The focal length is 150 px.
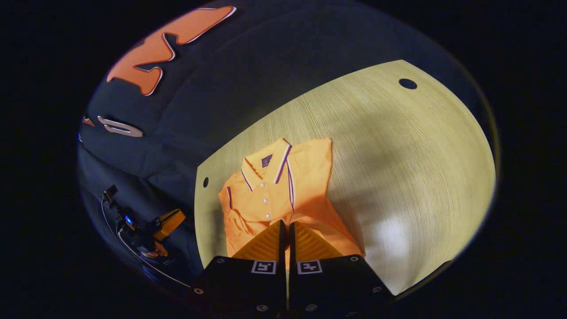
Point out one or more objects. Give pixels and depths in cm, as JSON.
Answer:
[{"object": "shirt", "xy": [275, 191], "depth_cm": 31.8}]

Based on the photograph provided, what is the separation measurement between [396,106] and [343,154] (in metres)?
0.186

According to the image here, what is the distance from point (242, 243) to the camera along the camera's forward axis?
297mm

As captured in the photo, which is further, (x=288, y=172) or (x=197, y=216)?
(x=197, y=216)

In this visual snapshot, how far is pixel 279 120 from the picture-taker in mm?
421

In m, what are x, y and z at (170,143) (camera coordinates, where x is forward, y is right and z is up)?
(0.475, -0.503, 0.096)

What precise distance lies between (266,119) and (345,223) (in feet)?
1.383

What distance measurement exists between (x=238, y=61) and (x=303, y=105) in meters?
0.234

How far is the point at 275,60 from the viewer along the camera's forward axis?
0.258 m

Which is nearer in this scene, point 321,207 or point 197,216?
point 321,207

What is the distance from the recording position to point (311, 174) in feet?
0.913

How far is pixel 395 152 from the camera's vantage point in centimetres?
19.8

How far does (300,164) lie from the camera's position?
0.303 meters

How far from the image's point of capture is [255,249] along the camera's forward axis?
0.283 ft

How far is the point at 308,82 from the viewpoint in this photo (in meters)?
0.349

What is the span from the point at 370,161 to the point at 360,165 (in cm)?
2.2

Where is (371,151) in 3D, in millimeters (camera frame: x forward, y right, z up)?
(229, 164, 24)

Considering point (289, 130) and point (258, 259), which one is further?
point (289, 130)
